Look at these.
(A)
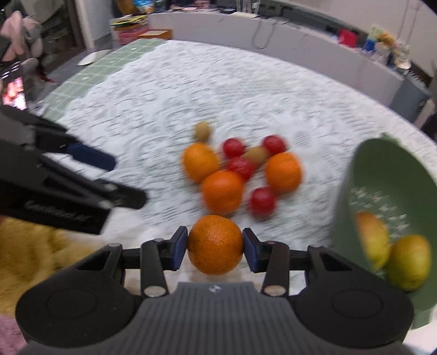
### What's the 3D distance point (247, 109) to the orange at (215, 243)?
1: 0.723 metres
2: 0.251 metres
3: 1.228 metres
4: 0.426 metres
2

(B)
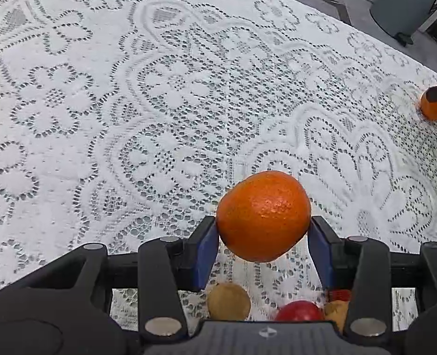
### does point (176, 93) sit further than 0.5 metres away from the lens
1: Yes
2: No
2

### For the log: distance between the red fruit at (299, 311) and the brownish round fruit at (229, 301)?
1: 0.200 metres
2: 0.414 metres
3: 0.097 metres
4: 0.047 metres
4

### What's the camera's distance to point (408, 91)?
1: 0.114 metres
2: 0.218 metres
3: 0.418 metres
3

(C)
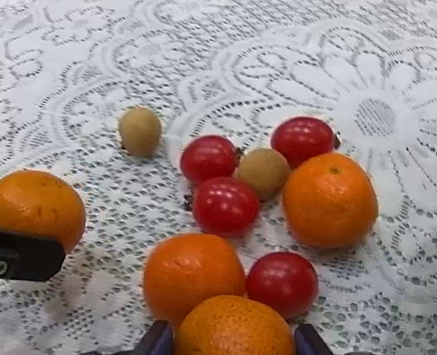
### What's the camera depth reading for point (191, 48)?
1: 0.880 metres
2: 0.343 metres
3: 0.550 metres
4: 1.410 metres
2

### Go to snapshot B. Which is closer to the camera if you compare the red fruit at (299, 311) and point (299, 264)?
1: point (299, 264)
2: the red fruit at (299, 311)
2

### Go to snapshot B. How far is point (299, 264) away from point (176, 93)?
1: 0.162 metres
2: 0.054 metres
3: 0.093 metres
1

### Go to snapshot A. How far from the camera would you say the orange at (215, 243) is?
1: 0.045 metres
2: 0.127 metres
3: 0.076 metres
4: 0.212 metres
2

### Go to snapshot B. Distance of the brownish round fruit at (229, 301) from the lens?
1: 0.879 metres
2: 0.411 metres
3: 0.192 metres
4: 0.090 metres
3

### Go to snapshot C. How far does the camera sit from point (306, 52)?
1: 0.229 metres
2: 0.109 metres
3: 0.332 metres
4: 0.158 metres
3

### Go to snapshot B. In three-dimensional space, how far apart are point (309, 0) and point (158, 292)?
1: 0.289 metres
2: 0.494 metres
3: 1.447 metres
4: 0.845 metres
3

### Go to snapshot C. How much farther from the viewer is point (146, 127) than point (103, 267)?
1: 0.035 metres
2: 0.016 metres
1

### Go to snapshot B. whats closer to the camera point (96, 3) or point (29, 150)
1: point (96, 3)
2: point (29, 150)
2

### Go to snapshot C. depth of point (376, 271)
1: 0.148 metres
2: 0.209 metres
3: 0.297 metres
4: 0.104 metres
2

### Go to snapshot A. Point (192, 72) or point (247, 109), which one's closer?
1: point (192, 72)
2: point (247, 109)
2

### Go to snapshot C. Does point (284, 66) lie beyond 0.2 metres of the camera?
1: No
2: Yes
2

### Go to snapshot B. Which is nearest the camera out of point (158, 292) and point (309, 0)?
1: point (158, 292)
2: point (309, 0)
1

